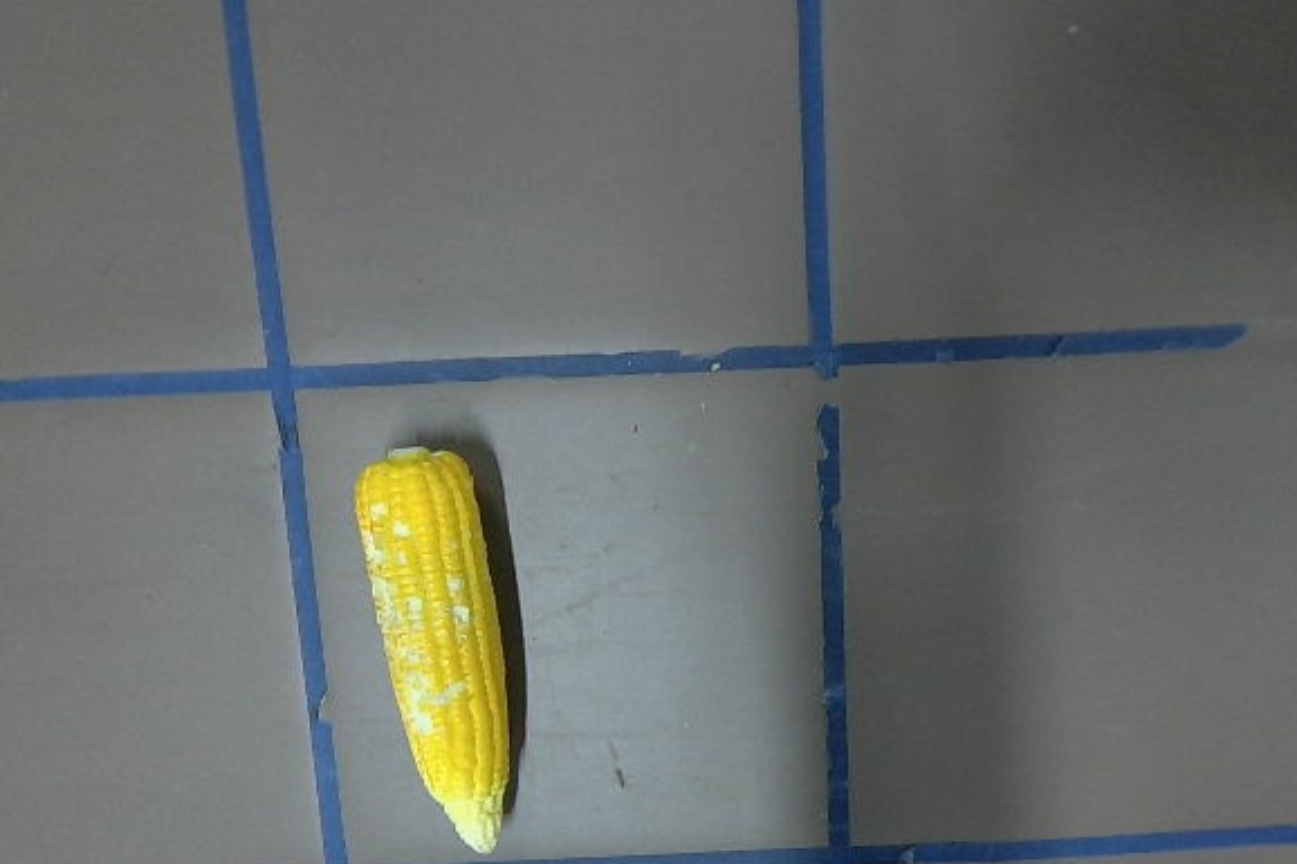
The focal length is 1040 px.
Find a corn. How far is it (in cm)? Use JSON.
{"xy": [427, 557], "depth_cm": 42.7}
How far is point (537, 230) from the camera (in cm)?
44.4
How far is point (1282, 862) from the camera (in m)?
0.501
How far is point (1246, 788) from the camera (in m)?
0.493
